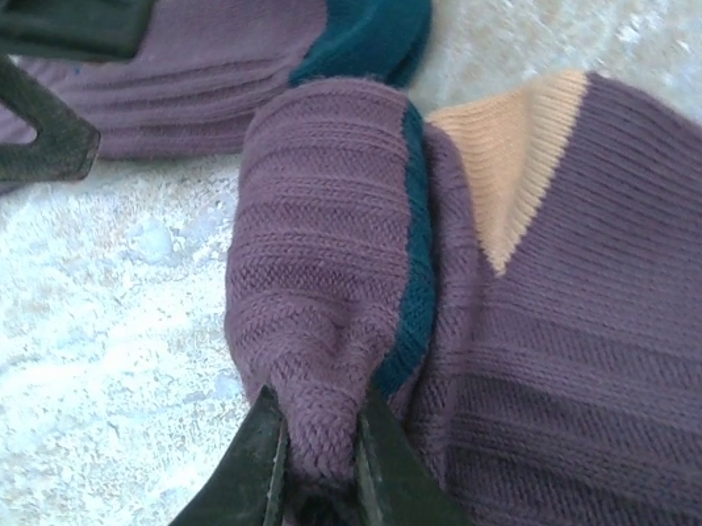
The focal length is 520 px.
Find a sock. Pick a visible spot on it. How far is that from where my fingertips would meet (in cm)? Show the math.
Where the fingertips would meet: at (319, 404), depth: about 9.5 cm
Sock: at (331, 282), depth: about 9.2 cm
Forward = object depth - fingertip depth = 9.2 - 9.5 = -0.3 cm
Right of the fingertips: about 0.2 cm
Down from the fingertips: about -2.3 cm
Straight-line distance = sqrt(forward^2 + right^2 + down^2) = sqrt((-0.3)^2 + 0.2^2 + (-2.3)^2) = 2.3 cm
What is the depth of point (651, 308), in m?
0.092
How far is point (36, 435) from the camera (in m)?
0.157
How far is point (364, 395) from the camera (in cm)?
8.2
